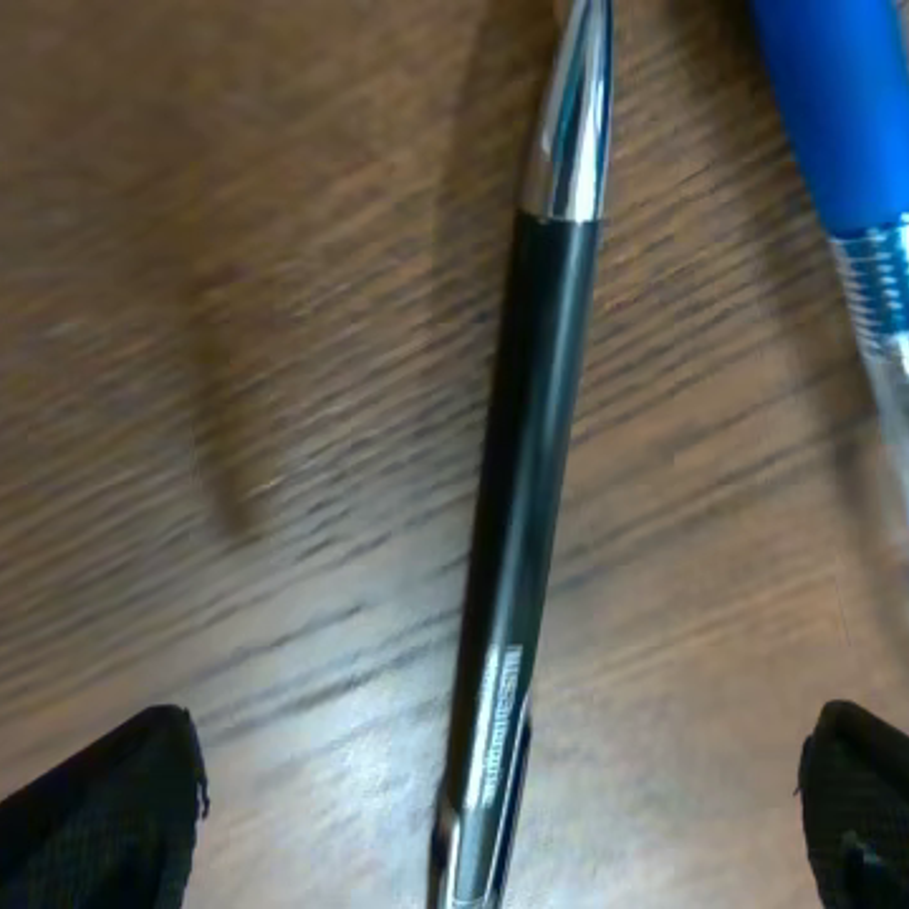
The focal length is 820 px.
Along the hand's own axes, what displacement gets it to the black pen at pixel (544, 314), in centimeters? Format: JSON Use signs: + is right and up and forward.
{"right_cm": 0.4, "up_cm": 4.7, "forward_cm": 1.6}
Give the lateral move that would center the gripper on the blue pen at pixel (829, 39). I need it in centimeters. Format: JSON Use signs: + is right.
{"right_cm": 2.9}
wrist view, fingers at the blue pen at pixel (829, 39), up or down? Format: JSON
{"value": "up"}
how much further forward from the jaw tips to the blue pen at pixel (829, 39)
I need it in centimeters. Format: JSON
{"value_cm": 1.2}
